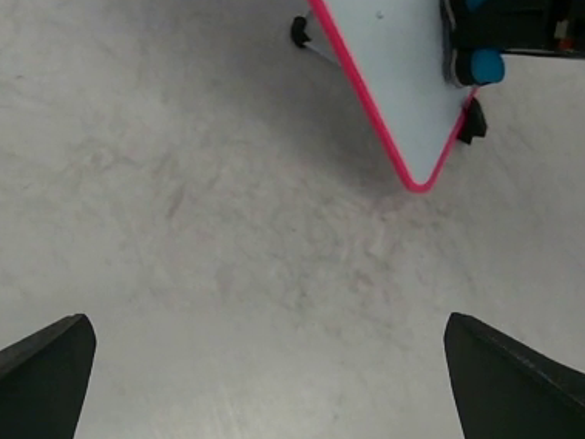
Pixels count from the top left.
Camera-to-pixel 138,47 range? 16.7 inches
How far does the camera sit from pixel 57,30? 16.1 inches
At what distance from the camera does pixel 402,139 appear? 15.6 inches
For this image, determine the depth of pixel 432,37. 16.6 inches
